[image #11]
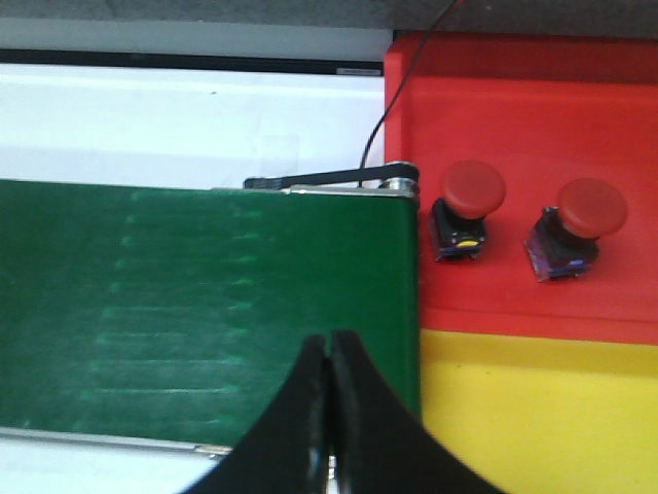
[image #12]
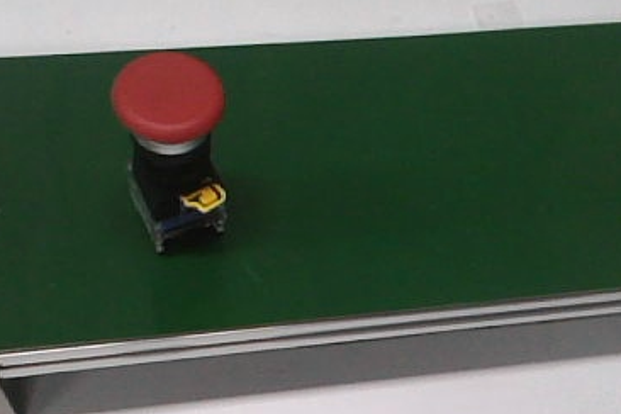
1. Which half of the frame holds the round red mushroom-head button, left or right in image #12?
left
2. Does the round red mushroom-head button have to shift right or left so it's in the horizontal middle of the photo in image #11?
left
